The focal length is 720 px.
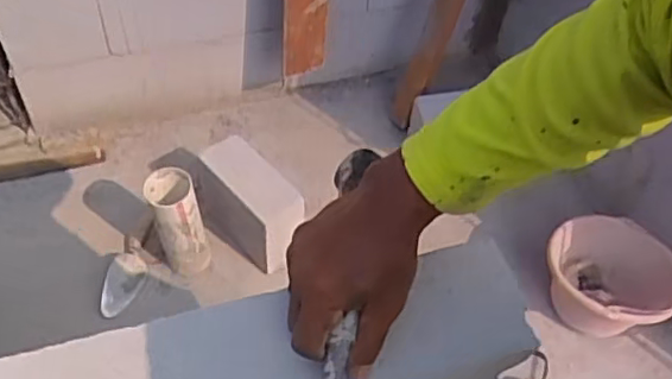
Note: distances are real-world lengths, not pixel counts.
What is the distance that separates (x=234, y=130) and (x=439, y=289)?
129.7cm

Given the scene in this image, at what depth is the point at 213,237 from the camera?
1596 mm

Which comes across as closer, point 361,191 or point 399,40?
point 361,191

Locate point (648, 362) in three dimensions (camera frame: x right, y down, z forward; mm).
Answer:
(631, 350, 1454)

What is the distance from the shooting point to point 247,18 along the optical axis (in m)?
1.58

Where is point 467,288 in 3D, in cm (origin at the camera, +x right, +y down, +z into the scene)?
(10.1, 7.6, 55.3)

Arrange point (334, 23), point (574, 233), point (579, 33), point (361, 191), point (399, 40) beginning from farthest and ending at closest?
point (399, 40) > point (334, 23) > point (574, 233) > point (361, 191) > point (579, 33)

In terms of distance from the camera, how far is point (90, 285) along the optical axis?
1.45 meters

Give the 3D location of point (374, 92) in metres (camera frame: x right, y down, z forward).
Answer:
(0.102, -0.257, 1.899)

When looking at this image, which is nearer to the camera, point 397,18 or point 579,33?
point 579,33

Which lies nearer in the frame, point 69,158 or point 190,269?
point 190,269

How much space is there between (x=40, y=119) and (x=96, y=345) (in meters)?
1.32

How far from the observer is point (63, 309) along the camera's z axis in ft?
4.67

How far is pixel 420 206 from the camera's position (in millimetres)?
475

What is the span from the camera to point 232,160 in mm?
1416

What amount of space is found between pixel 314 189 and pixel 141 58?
488 mm

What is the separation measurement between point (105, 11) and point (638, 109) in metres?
1.31

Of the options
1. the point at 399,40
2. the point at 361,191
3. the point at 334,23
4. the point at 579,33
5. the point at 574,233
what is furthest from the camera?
the point at 399,40

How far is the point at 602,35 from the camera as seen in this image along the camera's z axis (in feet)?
1.35

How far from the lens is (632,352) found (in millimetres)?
1459

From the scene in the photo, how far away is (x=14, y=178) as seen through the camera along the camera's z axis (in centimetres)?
165.1

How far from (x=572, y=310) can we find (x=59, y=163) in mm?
1202

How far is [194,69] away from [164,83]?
0.08 meters
